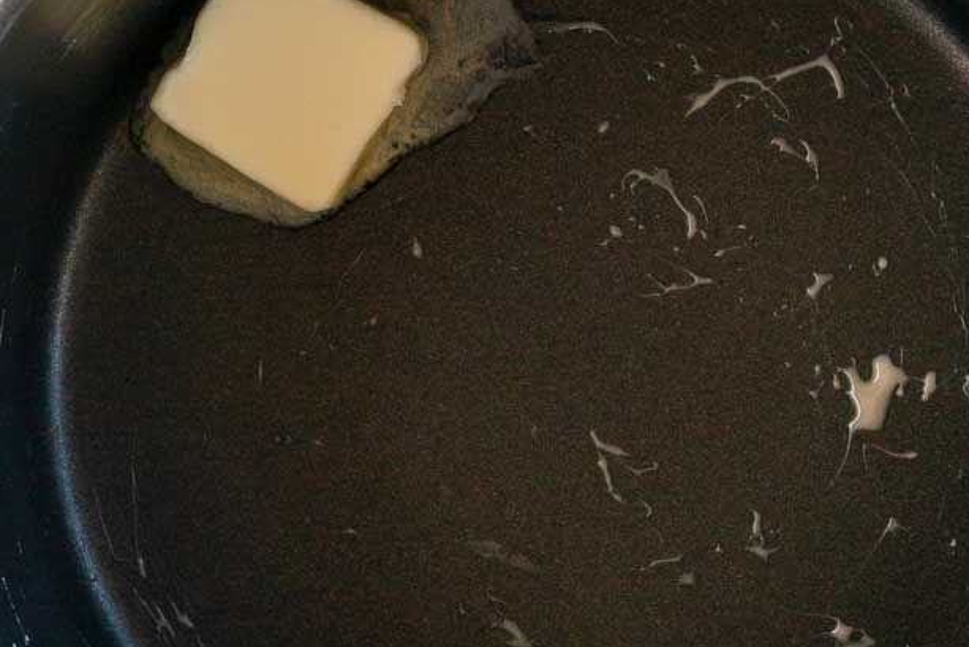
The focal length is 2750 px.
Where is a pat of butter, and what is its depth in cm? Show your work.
Position in the image: (288, 78)
Endpoints: (188, 43), (389, 113)
Apparent size = √((389 − 188)² + (113 − 43)²) = 213 px
Physical size ≈ 3.7 cm
Distance from the camera = focal length × physical size ÷ apparent size = 2750 × 3.7 ÷ 213 = 47.8 cm
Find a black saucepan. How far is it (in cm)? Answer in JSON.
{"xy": [557, 448], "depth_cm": 49.5}
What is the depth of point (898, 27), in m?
0.496
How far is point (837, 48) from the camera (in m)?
0.497
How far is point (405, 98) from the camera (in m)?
0.490
